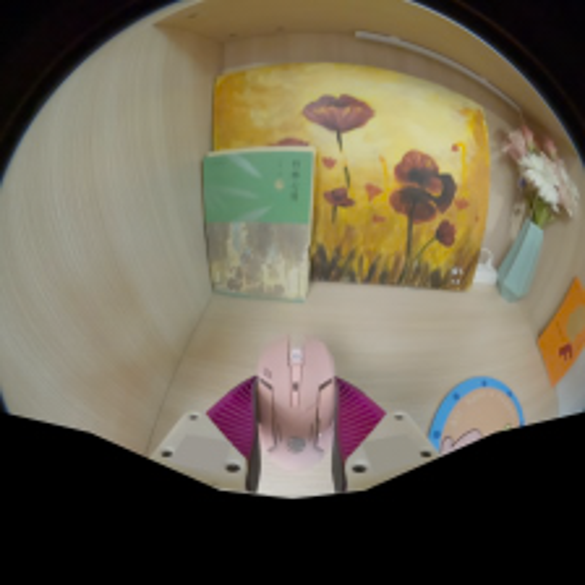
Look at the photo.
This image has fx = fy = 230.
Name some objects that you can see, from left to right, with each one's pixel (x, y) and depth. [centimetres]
1. green book: [257, 202]; 31.1 cm
2. yellow poppy painting: [400, 186]; 30.3 cm
3. blue round coaster: [434, 434]; 19.1 cm

